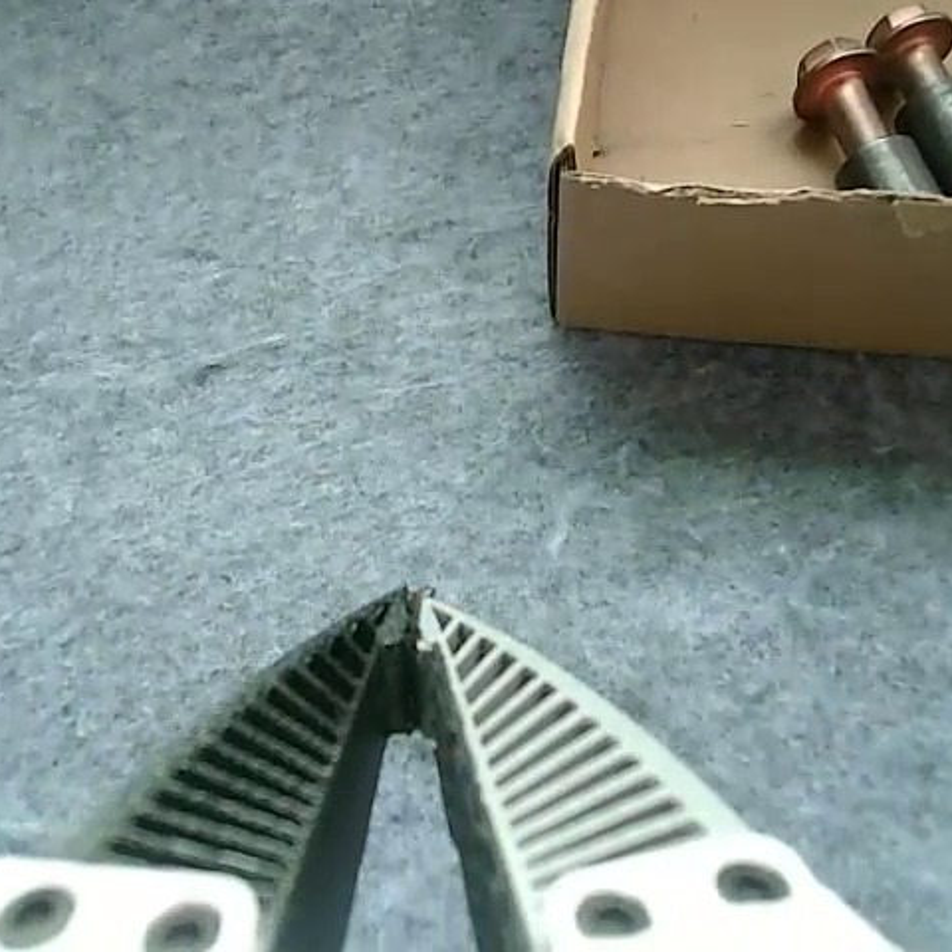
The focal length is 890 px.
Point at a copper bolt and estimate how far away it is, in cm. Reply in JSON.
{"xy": [841, 70], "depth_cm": 20.3}
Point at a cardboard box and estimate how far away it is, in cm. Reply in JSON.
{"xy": [699, 223], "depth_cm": 15.8}
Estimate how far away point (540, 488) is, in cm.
18.5
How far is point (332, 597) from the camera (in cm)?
18.0
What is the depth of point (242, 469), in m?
0.195
